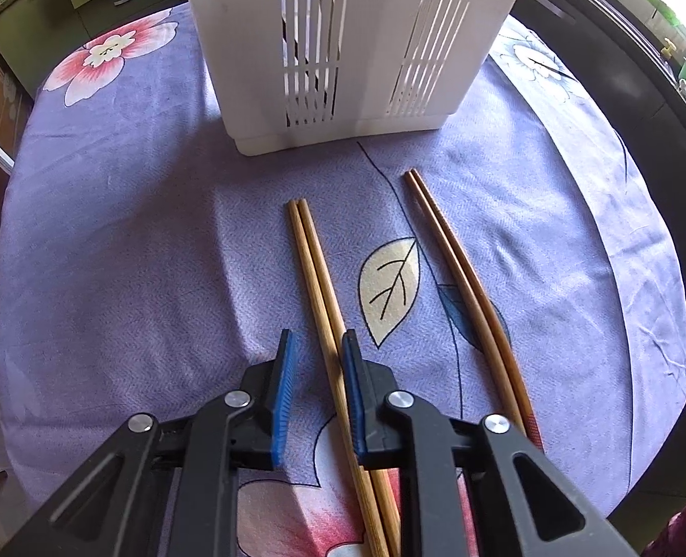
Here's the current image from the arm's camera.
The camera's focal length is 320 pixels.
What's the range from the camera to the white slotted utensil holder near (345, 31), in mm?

94 millimeters

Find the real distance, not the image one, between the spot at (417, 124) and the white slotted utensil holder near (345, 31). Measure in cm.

8.7 centimeters

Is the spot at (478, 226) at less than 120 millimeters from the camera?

no

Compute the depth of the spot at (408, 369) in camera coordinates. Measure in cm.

13.8 centimeters

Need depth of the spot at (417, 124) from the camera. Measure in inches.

6.6 inches

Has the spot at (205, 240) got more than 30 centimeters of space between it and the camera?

no

